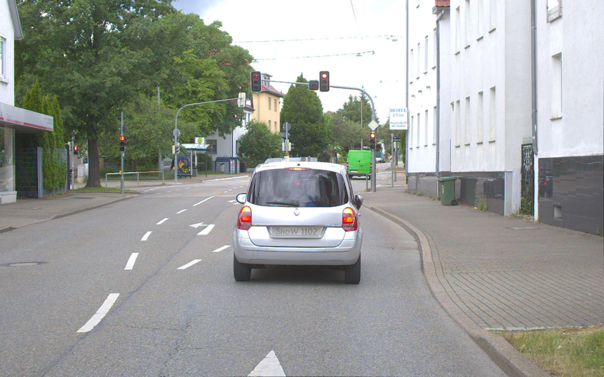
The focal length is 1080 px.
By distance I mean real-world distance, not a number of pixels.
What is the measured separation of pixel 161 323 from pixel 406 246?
10.7 m

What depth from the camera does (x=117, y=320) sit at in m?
10.4

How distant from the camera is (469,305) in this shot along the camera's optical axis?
11980 mm

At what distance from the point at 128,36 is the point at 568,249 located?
42663mm

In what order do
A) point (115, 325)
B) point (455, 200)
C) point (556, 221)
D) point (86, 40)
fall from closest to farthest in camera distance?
point (115, 325), point (556, 221), point (455, 200), point (86, 40)

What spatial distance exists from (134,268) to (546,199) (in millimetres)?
12274

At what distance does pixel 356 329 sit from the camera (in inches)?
403

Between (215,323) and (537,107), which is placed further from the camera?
(537,107)

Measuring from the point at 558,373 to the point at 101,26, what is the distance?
164 feet

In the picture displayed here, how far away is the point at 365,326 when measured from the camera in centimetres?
1041

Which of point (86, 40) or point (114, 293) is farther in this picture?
point (86, 40)

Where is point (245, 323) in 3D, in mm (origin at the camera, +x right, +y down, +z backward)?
(-534, 1337, -10477)

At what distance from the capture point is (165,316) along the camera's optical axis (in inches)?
429

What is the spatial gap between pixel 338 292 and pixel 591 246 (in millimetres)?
6996

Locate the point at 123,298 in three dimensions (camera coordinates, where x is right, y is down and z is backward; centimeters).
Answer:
(-202, 130, -1229)

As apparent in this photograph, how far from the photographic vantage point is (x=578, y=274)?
14751 mm

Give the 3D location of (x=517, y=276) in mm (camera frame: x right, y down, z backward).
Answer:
(2982, 1253, -14788)

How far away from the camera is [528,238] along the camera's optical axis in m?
20.9

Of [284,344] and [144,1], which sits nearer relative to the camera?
[284,344]

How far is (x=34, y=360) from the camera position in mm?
8334

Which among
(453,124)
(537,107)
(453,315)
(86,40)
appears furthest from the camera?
(86,40)

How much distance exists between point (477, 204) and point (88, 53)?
33.0m

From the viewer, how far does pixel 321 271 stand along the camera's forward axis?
1383 cm
